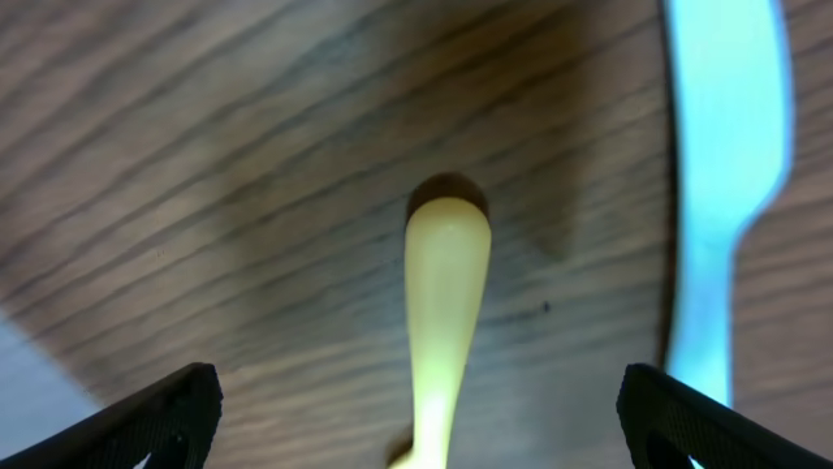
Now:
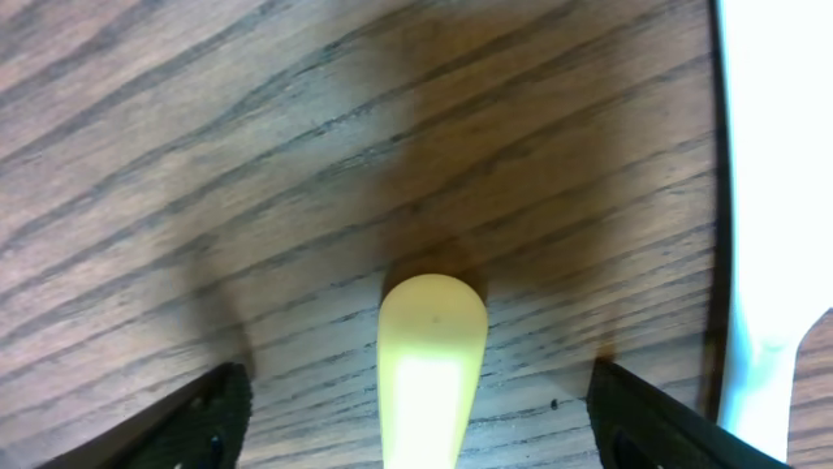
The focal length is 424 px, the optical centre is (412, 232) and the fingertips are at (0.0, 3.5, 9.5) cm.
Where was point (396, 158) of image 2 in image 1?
[413, 107]
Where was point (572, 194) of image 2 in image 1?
[559, 130]
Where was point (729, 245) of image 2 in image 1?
[676, 170]
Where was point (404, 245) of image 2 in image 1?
[423, 175]
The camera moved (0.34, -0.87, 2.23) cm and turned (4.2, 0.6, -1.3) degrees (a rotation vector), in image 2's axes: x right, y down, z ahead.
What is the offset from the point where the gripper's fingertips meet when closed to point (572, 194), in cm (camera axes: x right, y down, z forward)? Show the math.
Match in image 1: (559, 130)
Lens distortion: small
Without the rotation = (559, 130) rotated by (-4.2, -0.6, 1.3) degrees = (554, 166)
Disparity in y = 166 − 194 = -28 px
Pixels from centre = 166 − 232 = -66 px
Depth = (focal length × move down − pixels from centre × move ahead) / disparity = (424 × (-0.87) − (-66) × 2.23) / (-28) = (-368.88 − (-147.18)) / (-28) = -221.7 / (-28) = 7.9 cm
Right of the camera = (x − centre x) × depth / focal length = (572 − 412) × 7.9 / 424 = 3.0 cm
Down from the camera = (y − centre y) × depth / focal length = (194 − 232) × 7.9 / 424 = -0.7 cm
Offset = (right, down, depth) − fingertips = (3.0, -0.7, 7.9) − (0.0, 3.5, 9.5) = (3.0, -4.2, -1.6) cm
Would the fingertips close on that exact spot? no
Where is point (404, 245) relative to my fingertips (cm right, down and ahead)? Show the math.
Match in image 1: (423, 175)
Lens distortion: small
Without the rotation = (423, 175) rotated by (-4.2, -0.6, 1.3) degrees = (419, 207)
Disparity in y = 207 − 245 = -38 px
Pixels from centre = 207 − 232 = -25 px
Depth = (focal length × move down − pixels from centre × move ahead) / disparity = (424 × (-0.87) − (-25) × 2.23) / (-38) = (-368.88 − (-55.75)) / (-38) = -313.13 / (-38) = 8.2 cm
Right of the camera = (x − centre x) × depth / focal length = (404 − 412) × 8.2 / 424 = -0.2 cm
Down from the camera = (y − centre y) × depth / focal length = (245 − 232) × 8.2 / 424 = 0.3 cm
Offset = (right, down, depth) − fingertips = (-0.2, 0.3, 8.2) − (0.0, 3.5, 9.5) = (-0.2, -3.2, -1.3) cm
Would the fingertips close on that exact spot? no
